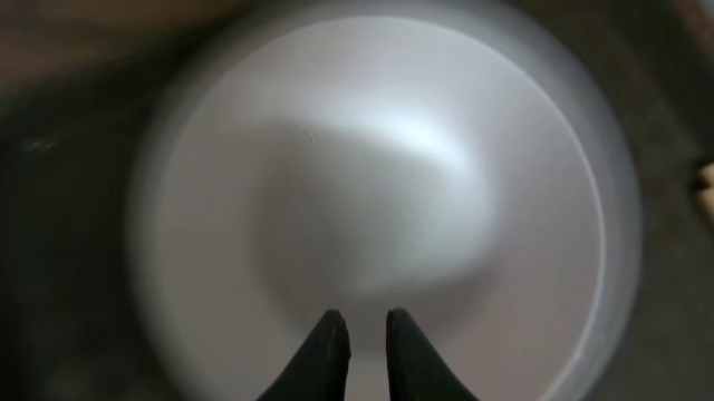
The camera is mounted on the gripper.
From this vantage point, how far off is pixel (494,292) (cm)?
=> 14.0 cm
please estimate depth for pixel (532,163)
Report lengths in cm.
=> 15.1 cm
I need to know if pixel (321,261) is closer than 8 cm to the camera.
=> Nope
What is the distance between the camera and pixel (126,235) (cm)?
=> 13.4 cm
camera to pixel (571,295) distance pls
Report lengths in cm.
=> 14.2 cm
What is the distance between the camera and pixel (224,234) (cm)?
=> 13.7 cm
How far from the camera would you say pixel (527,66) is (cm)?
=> 16.1 cm
